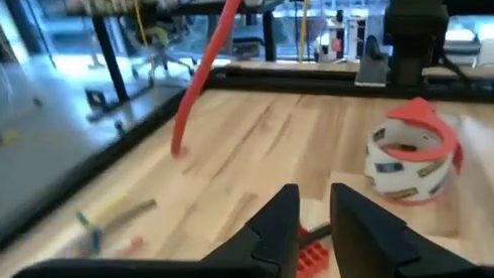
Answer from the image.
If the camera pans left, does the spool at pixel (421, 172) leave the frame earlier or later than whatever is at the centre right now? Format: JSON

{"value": "earlier"}

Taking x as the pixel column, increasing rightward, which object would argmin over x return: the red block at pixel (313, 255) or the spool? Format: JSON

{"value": "the red block"}

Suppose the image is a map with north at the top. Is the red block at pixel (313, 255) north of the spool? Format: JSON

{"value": "no"}

